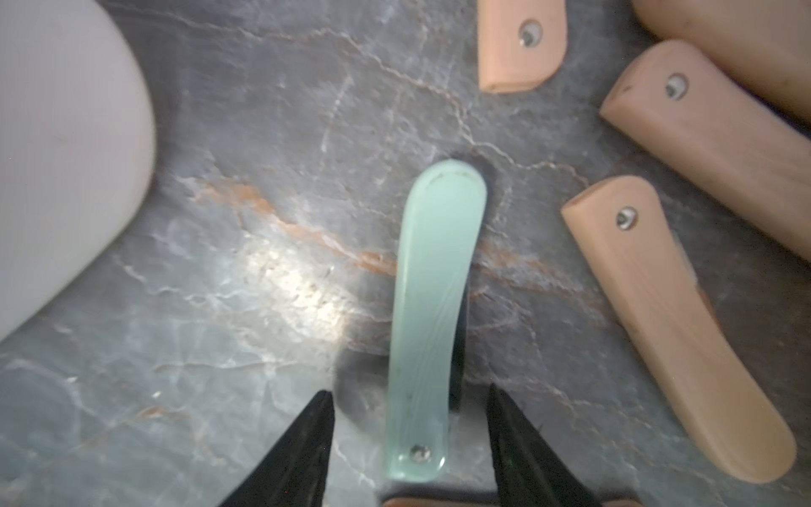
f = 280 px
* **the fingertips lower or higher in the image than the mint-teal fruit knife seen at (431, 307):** lower
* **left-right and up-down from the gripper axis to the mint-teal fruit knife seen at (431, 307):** 1cm to the right, 4cm up
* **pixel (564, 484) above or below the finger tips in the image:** below
